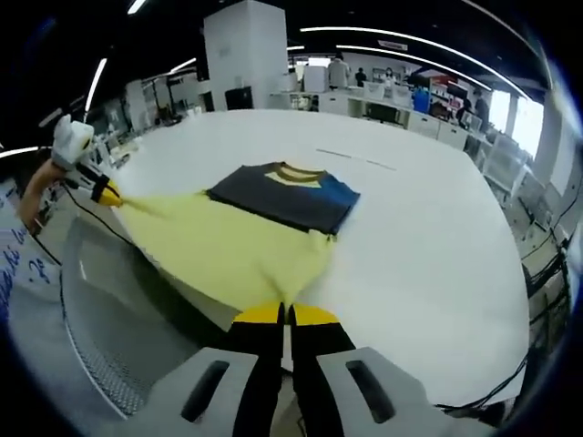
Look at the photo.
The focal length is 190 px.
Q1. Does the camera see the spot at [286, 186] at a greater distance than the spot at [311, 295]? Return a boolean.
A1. True

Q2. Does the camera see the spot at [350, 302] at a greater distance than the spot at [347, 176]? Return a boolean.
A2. False

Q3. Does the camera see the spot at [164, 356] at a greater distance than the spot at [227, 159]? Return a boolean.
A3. False

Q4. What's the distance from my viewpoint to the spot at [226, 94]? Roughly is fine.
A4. Roughly 2376 millimeters.

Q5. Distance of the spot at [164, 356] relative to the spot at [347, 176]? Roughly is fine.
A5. Roughly 543 millimeters.

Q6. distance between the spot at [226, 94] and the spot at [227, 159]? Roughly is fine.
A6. Roughly 2563 millimeters.

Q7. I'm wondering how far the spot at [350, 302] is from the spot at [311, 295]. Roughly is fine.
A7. Roughly 56 millimeters.

